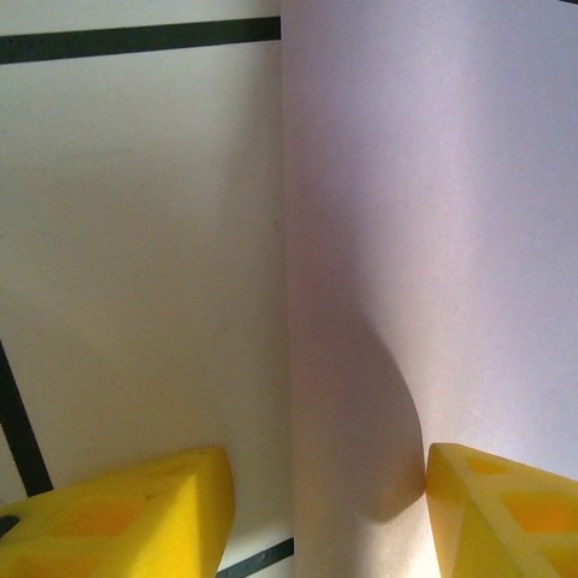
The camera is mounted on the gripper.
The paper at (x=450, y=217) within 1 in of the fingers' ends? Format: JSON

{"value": false}

